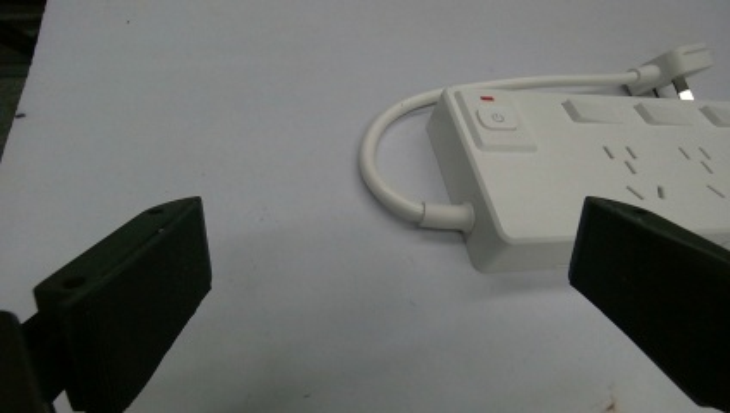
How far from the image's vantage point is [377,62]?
0.23 meters

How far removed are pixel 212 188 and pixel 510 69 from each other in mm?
201

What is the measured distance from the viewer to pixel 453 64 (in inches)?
9.39

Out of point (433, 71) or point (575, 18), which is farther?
point (575, 18)

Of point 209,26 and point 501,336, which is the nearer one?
point 501,336

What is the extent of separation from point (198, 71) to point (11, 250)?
0.377ft

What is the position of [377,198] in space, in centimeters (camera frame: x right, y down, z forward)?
(0.5, -0.4, 16.1)

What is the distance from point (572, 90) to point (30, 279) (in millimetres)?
284

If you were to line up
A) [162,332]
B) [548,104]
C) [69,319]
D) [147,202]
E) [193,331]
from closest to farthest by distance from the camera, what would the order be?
[69,319], [162,332], [193,331], [147,202], [548,104]

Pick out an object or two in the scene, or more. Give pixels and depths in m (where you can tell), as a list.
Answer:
- power strip [594,162]: 0.167 m
- cable [369,164]

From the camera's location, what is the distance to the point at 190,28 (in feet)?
0.70

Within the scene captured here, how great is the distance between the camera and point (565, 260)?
0.508 feet

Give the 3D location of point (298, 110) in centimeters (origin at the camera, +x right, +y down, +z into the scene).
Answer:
(-3.4, -4.9, 19.1)

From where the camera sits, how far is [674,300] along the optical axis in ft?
0.22

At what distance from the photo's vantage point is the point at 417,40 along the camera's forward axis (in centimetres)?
24.7

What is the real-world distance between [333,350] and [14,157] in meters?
0.15

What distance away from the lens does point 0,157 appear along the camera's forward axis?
0.503 ft

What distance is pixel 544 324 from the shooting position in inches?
5.79
